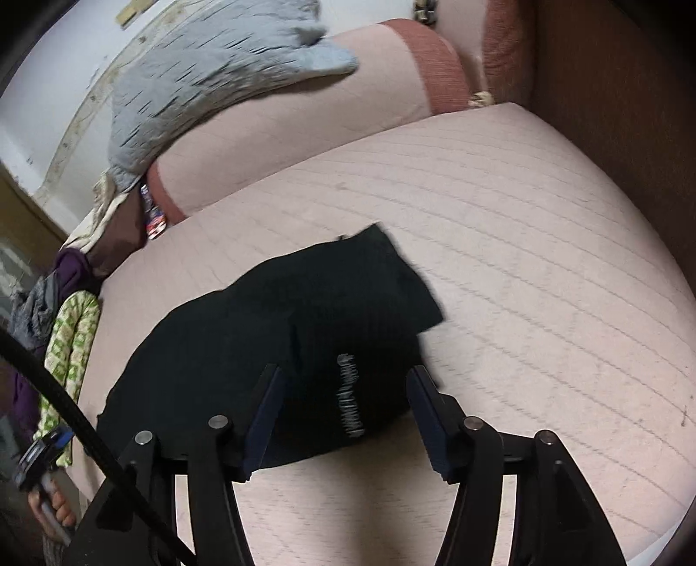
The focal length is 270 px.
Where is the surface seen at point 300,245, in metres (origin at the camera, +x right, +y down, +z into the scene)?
(-0.058, -0.046, 0.320)

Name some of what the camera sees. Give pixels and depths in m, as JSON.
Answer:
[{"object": "pink bed", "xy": [544, 261], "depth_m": 0.198}]

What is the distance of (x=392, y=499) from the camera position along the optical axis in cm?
13.9

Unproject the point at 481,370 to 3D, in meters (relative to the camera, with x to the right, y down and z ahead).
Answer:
(0.099, 0.063, 0.172)

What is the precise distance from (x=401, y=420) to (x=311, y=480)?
0.283 feet

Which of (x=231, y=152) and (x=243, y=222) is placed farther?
(x=231, y=152)

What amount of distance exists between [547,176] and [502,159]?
67 millimetres

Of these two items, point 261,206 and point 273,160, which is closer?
point 261,206

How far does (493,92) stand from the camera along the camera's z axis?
0.379m

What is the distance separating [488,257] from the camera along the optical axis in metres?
0.223

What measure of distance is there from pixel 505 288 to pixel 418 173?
0.195m

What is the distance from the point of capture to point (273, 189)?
0.437 m

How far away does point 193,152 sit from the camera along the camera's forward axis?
46.7 cm

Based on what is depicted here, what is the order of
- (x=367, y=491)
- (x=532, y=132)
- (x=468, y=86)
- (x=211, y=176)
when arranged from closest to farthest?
1. (x=367, y=491)
2. (x=532, y=132)
3. (x=468, y=86)
4. (x=211, y=176)

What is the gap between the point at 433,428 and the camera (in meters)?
0.078

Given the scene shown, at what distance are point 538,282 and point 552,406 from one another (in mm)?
107

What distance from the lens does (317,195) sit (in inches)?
14.63

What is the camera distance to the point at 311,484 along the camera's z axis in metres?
0.163
